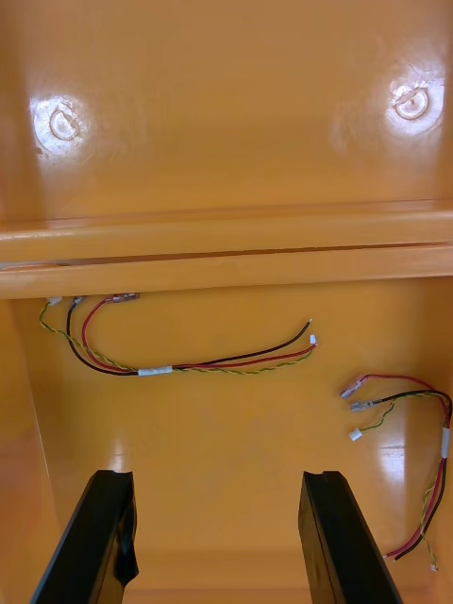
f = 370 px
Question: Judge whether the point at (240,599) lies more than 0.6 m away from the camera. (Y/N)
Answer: N

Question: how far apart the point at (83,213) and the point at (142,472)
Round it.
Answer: My estimate is 0.19 m.

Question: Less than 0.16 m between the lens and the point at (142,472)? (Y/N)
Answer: N

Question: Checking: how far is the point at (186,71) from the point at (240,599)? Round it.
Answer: They're about 0.39 m apart.

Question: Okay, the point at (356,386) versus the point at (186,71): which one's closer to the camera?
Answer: The point at (186,71) is the nearer one.

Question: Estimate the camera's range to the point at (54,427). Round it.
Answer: Looks like 0.28 m.

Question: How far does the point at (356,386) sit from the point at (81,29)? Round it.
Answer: Best guess: 0.28 m.

